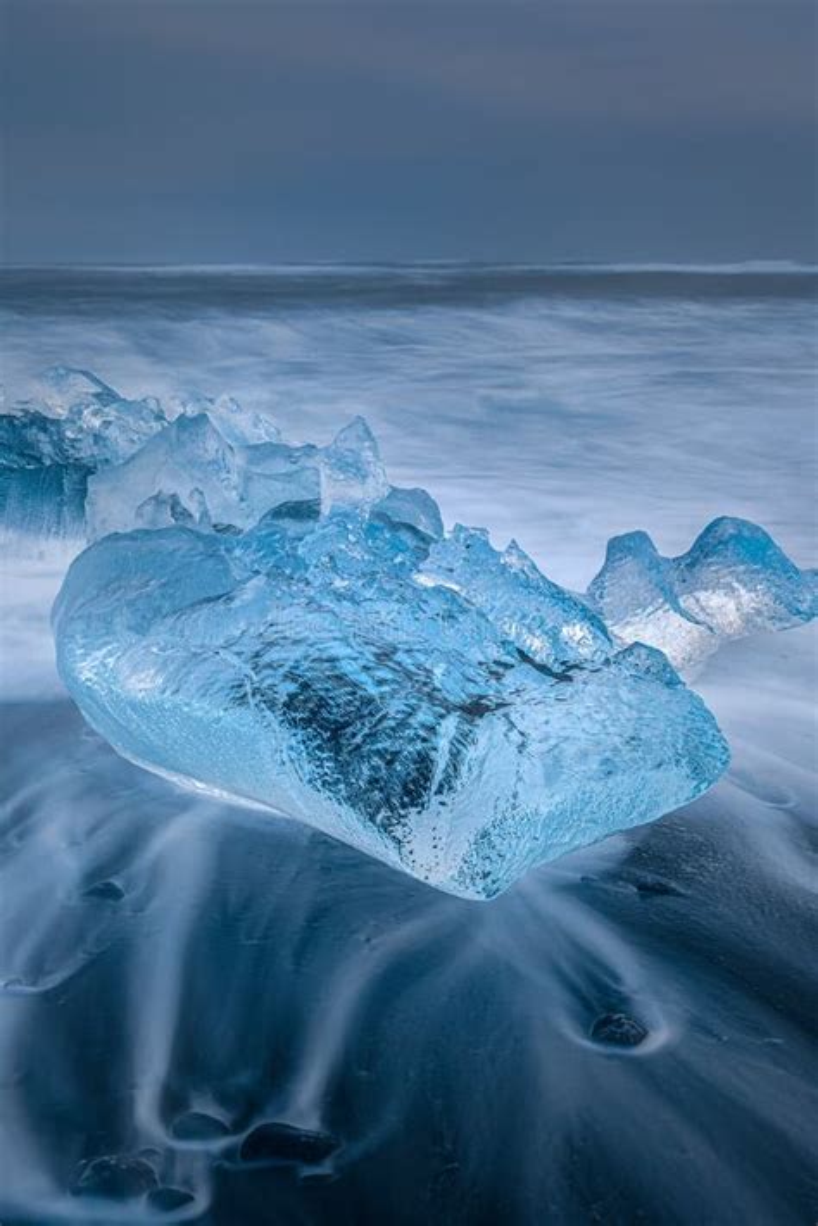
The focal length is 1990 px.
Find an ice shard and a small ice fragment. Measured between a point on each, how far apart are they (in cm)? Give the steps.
Ice shard: at (375, 694), depth ~ 237.8 cm
Small ice fragment: at (701, 590), depth ~ 327.3 cm
Difference across the image ~ 53.7 cm
Depth difference = 327.3 - 237.8 = 89.5 cm
Straight-line distance = sqrt(difference across the image**2 + depth difference**2) = sqrt(53.7**2 + 89.5**2) = 104.4 cm
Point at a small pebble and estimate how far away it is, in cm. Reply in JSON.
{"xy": [287, 1144], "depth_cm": 198.8}
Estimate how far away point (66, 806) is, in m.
2.636
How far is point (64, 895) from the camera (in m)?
2.393
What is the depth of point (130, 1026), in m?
2.154
